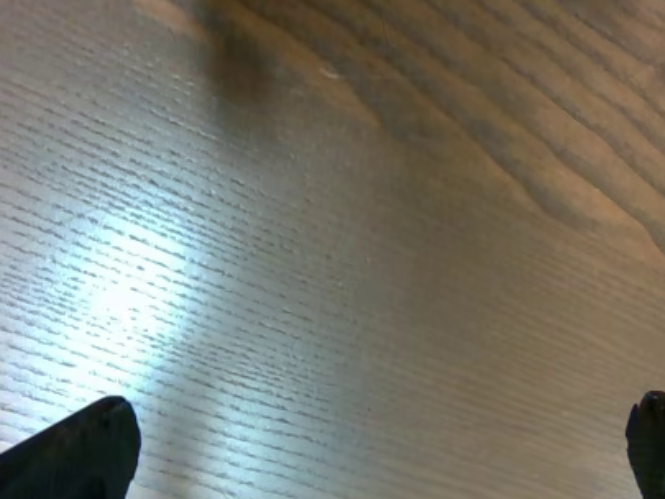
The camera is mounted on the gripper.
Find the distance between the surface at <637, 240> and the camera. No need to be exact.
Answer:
approx. 22 cm
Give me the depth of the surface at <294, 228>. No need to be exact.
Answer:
approx. 20 cm
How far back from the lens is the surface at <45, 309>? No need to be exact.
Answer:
approx. 20 cm
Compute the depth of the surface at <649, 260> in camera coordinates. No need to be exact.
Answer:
approx. 23 cm
